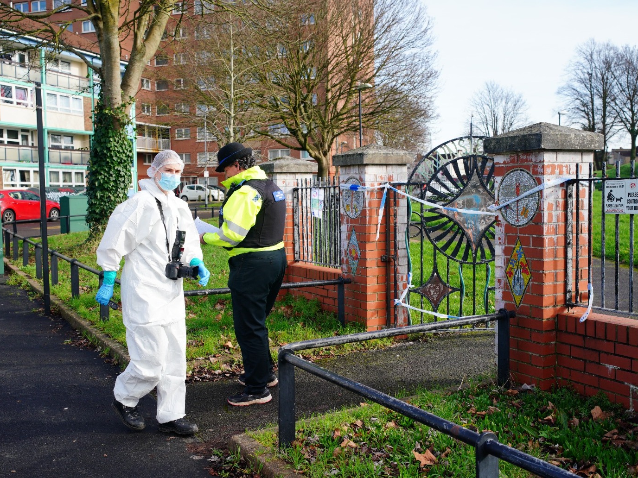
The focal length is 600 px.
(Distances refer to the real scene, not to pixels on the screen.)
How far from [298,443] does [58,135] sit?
4631cm

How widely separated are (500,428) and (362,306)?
2976 millimetres

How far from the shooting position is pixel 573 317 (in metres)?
4.20

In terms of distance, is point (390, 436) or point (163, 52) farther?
point (163, 52)

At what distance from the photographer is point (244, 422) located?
437 centimetres

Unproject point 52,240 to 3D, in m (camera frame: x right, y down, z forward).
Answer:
(-7.11, 0.04, 15.90)

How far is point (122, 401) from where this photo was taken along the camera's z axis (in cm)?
419

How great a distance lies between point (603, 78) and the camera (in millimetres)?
53474

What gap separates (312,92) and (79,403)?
21266mm

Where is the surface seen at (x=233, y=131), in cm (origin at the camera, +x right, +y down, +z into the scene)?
(-295, -371, 2061)

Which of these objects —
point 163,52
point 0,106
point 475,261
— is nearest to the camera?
point 475,261

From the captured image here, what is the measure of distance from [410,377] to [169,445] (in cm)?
213

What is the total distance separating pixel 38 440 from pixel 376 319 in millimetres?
3580

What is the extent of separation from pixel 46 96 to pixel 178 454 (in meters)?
44.4

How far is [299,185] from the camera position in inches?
318

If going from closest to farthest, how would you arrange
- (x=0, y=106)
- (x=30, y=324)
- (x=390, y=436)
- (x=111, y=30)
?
1. (x=390, y=436)
2. (x=30, y=324)
3. (x=111, y=30)
4. (x=0, y=106)

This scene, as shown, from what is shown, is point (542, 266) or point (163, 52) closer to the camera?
point (542, 266)

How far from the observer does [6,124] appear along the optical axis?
3922 cm

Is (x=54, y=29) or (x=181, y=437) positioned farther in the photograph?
(x=54, y=29)

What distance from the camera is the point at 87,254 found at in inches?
501

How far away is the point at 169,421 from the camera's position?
4159 millimetres

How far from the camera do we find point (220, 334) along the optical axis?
653 cm

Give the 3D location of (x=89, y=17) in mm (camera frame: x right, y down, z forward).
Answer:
(-4876, -4709, 12659)
